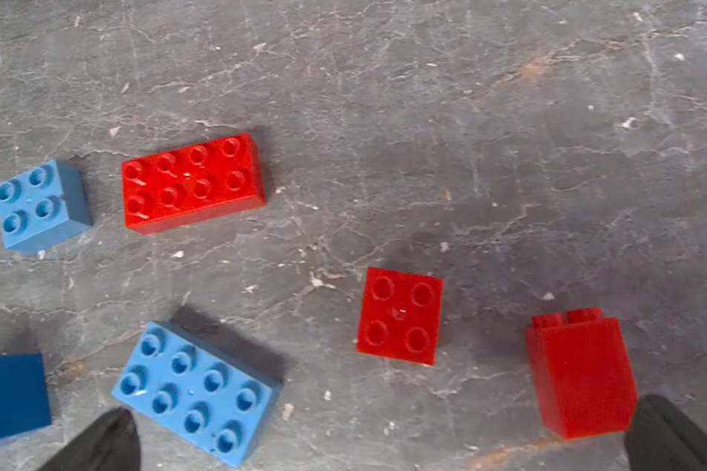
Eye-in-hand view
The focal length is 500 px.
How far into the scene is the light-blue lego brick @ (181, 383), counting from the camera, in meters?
~0.215 m
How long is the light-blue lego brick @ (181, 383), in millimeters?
~66 mm
